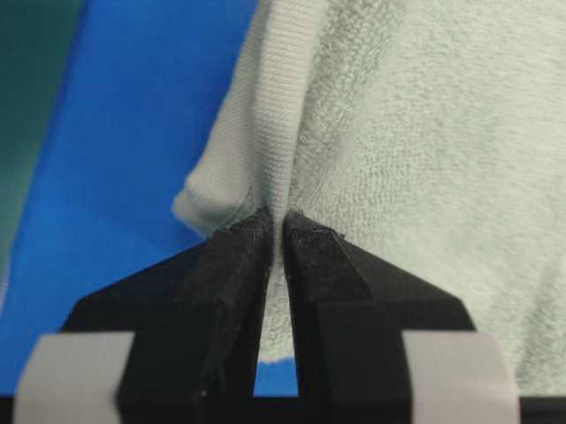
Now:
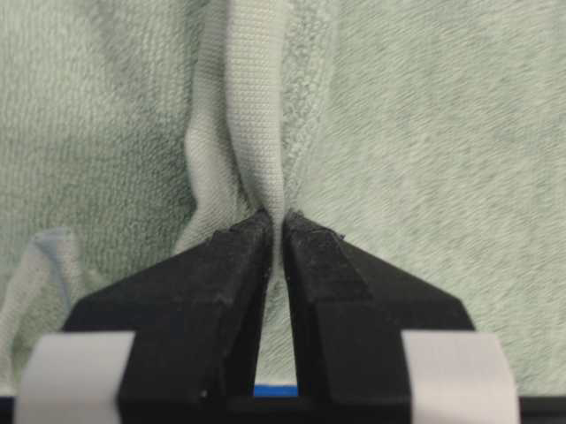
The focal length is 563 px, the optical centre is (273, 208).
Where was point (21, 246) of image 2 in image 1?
out of view
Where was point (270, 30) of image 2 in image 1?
moved
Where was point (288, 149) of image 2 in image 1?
moved
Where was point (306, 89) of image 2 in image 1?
moved
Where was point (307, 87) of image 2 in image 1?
moved
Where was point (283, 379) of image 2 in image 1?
out of view
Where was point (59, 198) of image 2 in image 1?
out of view
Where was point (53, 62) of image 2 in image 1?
out of view
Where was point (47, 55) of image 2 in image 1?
out of view
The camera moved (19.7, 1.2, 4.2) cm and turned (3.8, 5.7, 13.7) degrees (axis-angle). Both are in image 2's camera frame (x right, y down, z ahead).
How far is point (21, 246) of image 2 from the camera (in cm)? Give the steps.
Match in image 1: out of view, so can't triangulate
Depth by eye ≈ 17.6 cm
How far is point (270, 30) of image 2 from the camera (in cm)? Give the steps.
Match in image 1: it moved, so can't triangulate
Depth by eye ≈ 15.7 cm
